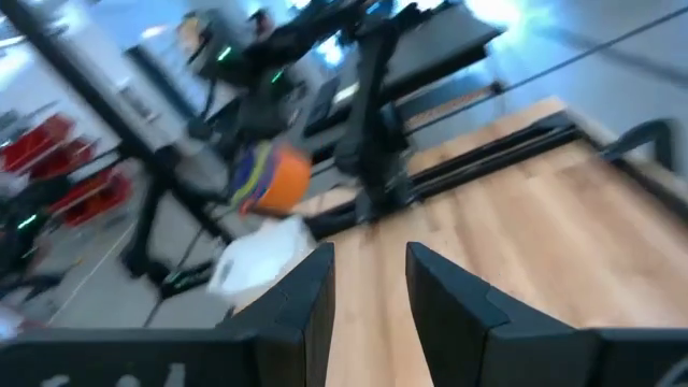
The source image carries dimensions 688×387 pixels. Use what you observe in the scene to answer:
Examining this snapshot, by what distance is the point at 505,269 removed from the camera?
486 millimetres

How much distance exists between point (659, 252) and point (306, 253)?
52.0cm

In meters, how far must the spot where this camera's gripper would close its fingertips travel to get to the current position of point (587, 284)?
0.432

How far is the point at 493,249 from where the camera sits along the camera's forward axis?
52.1cm

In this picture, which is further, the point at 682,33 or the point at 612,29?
the point at 612,29

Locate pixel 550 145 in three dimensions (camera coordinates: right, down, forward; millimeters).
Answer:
(380, -87, 624)

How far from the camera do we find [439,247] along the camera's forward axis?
1.895 feet

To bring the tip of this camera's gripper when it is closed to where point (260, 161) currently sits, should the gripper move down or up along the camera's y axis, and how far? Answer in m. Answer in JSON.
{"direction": "up", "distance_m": 0.059}

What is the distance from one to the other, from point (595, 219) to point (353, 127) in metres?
0.408

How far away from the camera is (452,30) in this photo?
97.7cm

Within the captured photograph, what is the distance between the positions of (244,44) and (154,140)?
309 mm

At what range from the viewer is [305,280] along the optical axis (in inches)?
3.04

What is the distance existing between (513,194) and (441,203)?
0.415ft

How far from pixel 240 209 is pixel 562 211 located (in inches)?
18.36

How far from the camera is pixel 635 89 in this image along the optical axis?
183.7 cm

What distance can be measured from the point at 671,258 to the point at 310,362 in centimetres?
50.9

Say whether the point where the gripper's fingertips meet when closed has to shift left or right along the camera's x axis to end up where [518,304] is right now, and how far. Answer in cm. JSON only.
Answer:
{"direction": "right", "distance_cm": 2.3}

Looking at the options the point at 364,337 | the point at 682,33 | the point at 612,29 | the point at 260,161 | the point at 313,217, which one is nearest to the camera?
the point at 260,161

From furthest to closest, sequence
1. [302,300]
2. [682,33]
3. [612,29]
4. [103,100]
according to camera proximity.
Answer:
1. [612,29]
2. [682,33]
3. [103,100]
4. [302,300]

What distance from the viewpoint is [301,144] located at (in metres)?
1.093

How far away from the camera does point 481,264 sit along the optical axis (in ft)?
1.682

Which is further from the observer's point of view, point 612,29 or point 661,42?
point 612,29

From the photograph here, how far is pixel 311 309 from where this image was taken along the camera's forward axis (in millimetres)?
64

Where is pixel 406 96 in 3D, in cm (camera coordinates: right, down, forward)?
(18.1, -26.7, 95.1)

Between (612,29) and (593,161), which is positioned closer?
(593,161)

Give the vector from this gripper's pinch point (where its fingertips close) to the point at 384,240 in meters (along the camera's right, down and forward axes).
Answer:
(0.072, 0.069, 0.548)

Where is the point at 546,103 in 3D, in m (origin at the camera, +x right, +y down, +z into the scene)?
(0.439, -0.192, 0.735)
